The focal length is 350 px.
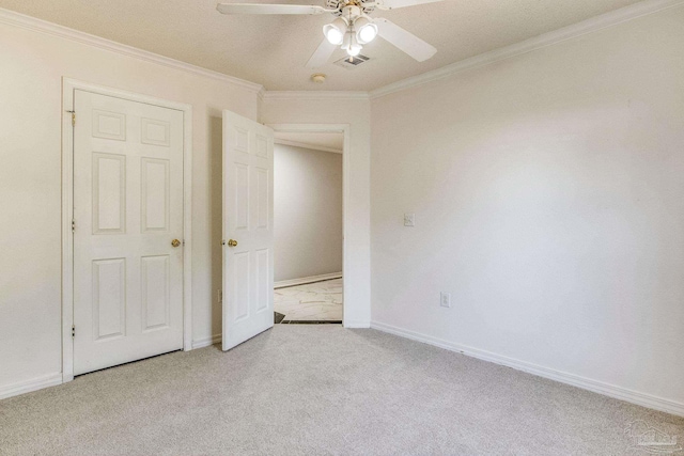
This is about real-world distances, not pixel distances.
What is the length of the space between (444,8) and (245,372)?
2.72m

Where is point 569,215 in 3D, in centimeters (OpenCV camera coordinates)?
(153, -9, 232)

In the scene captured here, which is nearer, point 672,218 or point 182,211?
point 672,218

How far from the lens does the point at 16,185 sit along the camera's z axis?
2.18 metres

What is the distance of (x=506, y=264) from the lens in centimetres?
262

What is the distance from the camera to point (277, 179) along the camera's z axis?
227 inches

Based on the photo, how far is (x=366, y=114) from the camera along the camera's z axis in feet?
11.5

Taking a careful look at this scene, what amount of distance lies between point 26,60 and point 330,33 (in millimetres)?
2076

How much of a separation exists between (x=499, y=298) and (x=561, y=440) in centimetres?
107

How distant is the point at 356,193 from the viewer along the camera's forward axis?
3529 mm

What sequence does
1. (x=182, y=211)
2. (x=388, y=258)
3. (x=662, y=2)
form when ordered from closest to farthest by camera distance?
(x=662, y=2) → (x=182, y=211) → (x=388, y=258)

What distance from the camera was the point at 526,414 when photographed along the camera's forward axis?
6.43 feet

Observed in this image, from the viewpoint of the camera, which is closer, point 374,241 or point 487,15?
point 487,15

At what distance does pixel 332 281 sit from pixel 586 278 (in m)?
4.23

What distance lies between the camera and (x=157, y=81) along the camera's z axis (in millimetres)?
2750

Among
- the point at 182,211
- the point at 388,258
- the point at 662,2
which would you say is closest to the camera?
the point at 662,2

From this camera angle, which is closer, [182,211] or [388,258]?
[182,211]

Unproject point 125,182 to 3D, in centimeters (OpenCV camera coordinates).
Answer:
(-162, -34, 259)

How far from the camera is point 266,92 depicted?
3480 millimetres

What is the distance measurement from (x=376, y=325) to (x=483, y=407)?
1538 millimetres

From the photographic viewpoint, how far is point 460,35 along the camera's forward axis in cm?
240

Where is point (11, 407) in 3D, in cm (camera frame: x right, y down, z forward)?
(-194, 105, 203)

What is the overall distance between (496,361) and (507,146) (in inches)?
64.7
